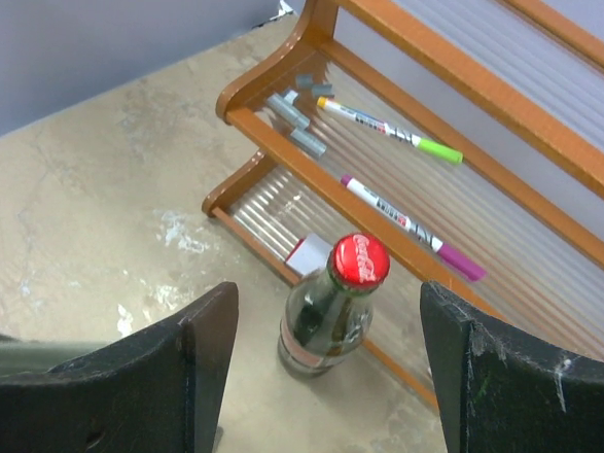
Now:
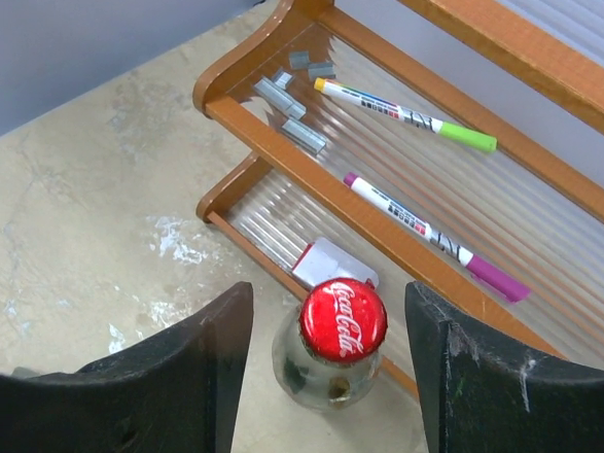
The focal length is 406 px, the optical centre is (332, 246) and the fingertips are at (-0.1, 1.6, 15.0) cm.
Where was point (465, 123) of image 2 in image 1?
[438, 139]
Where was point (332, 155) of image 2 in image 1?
[330, 161]
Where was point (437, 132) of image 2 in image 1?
[416, 146]
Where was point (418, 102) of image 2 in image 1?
[398, 120]
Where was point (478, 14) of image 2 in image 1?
[452, 61]
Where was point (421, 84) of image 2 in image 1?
[403, 106]
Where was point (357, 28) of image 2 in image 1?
[351, 57]
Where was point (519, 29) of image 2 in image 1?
[480, 73]
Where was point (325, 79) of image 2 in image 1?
[326, 98]
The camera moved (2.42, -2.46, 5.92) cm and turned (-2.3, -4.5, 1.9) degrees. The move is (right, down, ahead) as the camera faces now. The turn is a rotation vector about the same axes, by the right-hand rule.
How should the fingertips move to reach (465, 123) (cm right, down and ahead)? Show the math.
Same point in image 1: (438, 139)
Lens distortion: small
With the camera's turn undone = (438, 139) rotated by (2.3, 4.5, -1.9) degrees = (470, 114)
Parallax in y = 114 - 123 = -9 px, too small to triangulate
Depth by eye ≈ 30.5 cm
Right of the camera = (x - centre x) · depth / focal length = (465 - 332) · 30.5 / 406 = 10.0 cm
Down from the camera = (y - centre y) · depth / focal length = (123 - 246) · 30.5 / 406 = -9.2 cm
From the fingertips = (right, down, depth) - fingertips = (10.0, -9.2, 30.5) - (-0.1, 1.6, 15.0) = (10.1, -10.8, 15.5) cm
Between the fingers? no
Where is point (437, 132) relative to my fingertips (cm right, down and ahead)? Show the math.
Same point in image 1: (416, 146)
Lens distortion: small
With the camera's turn undone = (416, 146) rotated by (2.3, 4.5, -1.9) degrees = (447, 123)
Parallax in x = 447 - 437 = 10 px
Pixels from centre = 447 - 332 = 115 px
Depth = (focal length · move right - pixels from centre · move ahead) / parallax = (406 · 2.42 - 115 · 5.92) / 10 = (982.52 - 680.8) / 10 = 301.72 / 10 = 30.2 cm
Right of the camera = (x - centre x) · depth / focal length = (437 - 332) · 30.2 / 406 = 7.8 cm
Down from the camera = (y - centre y) · depth / focal length = (132 - 246) · 30.2 / 406 = -8.5 cm
From the fingertips = (right, down, depth) - fingertips = (7.8, -8.5, 30.2) - (-0.1, 1.6, 15.0) = (7.9, -10.1, 15.2) cm
Between the fingers? no
